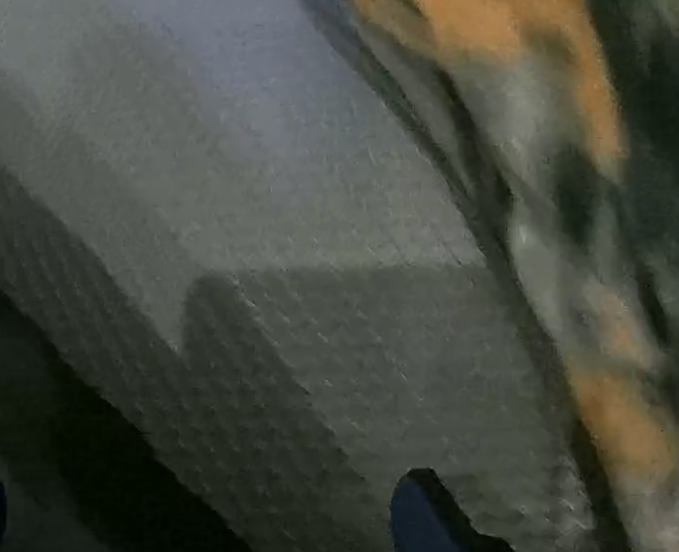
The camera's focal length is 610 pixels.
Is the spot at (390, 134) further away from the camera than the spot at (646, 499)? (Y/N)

Y.

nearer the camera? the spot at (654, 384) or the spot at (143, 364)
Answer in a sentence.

Of the spot at (654, 384) and the spot at (143, 364), the lower depth value goes to the spot at (654, 384).

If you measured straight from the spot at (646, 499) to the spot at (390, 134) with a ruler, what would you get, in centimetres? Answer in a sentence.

The distance from the spot at (646, 499) to the spot at (390, 134) is 10.9 centimetres.

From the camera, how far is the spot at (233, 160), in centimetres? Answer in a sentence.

The photo places the spot at (233, 160) at a depth of 16.3 centimetres.

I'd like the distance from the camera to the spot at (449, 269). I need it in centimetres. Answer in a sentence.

By my estimate, the spot at (449, 269) is 15.0 centimetres from the camera.

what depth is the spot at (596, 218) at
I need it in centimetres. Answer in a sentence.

Relative to the camera, the spot at (596, 218) sits at a depth of 10.4 centimetres.

